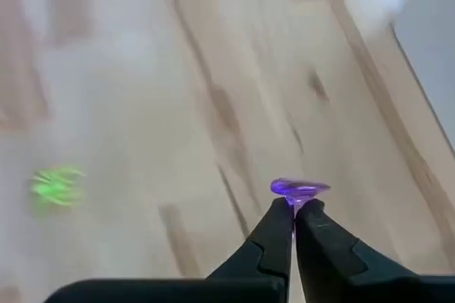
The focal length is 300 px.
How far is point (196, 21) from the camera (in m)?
0.214
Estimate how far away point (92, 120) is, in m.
0.194
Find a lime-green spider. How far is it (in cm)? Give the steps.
Position in the image: (54, 189)
Endpoints: (32, 183), (77, 187)
Size in the image = sqrt((77 - 32)^2 + (187 - 183)^2) = 45 px
Actual size ≈ 2.7 cm
Depth = focal length * actual size / size in the image = 300 * 2.7 / 45 = 18.0 cm
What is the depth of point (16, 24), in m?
0.202
